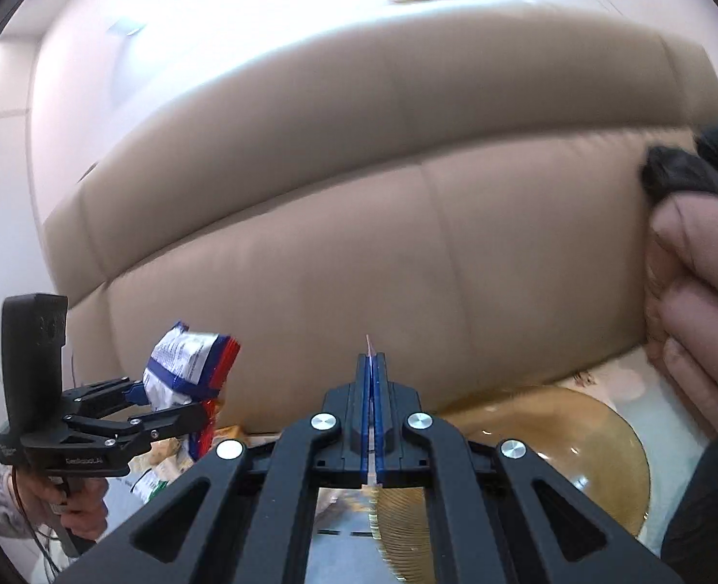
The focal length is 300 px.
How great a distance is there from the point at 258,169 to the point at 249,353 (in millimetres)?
253

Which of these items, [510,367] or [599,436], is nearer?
[599,436]

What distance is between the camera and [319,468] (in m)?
0.064

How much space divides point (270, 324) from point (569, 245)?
1.334 feet

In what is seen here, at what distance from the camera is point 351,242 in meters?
0.338

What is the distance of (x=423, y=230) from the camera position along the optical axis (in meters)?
0.319

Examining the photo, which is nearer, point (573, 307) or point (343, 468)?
point (343, 468)

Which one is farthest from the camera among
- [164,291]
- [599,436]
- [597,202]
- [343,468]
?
[164,291]

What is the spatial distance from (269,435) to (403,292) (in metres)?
0.322

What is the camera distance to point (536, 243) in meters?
0.311

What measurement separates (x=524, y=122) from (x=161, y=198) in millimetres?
542

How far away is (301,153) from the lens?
348 mm

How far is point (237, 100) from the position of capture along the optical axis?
326 millimetres

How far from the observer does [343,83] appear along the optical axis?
302 millimetres

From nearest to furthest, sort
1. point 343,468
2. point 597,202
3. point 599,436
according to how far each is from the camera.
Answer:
point 343,468, point 599,436, point 597,202

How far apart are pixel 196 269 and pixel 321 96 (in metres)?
0.298

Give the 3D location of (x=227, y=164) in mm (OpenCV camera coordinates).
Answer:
(-184, -177, 358)

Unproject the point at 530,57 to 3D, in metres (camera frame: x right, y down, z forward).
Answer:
(0.238, -0.330, 0.266)

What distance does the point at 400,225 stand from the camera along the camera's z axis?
0.323 metres

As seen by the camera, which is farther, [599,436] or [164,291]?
[164,291]

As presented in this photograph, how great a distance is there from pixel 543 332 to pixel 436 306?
0.157m

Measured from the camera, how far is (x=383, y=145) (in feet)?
1.105

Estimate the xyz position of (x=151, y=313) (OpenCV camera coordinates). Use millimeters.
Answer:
(-352, 37, 414)
